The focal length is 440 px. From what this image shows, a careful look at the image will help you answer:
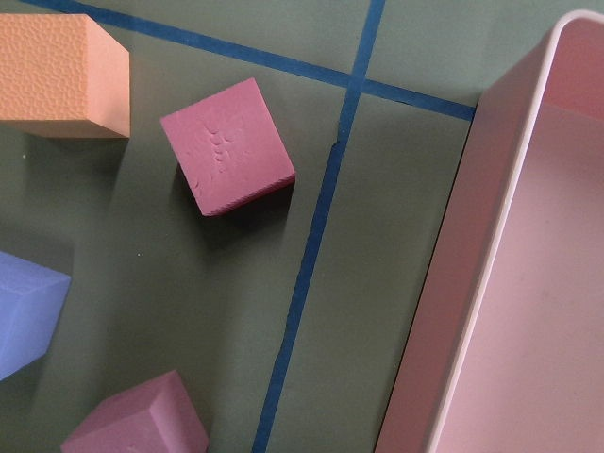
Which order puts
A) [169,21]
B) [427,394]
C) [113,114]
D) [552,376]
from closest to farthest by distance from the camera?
[427,394] → [113,114] → [169,21] → [552,376]

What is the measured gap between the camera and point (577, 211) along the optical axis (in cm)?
30.3

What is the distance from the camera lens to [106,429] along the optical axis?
253 mm

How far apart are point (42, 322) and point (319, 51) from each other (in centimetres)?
25.3

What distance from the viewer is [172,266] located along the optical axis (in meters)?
0.30

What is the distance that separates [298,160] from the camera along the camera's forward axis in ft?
0.97

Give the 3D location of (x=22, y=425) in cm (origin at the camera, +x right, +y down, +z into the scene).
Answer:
(-19.5, 14.0, 30.2)

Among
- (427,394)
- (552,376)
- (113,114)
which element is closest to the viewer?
(427,394)

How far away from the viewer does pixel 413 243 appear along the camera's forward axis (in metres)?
0.30

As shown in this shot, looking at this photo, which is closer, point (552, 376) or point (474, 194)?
point (474, 194)

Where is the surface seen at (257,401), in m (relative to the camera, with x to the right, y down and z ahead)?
(-0.032, 0.124, 0.306)

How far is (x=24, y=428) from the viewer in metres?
0.30

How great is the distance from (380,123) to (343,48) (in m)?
0.06

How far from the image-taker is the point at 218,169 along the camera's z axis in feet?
0.80

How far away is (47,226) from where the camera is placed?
294mm

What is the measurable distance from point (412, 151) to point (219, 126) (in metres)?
0.14

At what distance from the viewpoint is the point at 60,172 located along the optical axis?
0.960ft

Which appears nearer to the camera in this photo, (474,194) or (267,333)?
(474,194)

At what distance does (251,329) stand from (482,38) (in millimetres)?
255

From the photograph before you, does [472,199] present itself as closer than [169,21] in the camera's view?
Yes

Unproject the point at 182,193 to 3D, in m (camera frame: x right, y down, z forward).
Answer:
(-0.081, -0.021, 0.296)

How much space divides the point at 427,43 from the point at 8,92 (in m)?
0.26

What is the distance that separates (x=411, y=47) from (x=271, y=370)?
242 millimetres
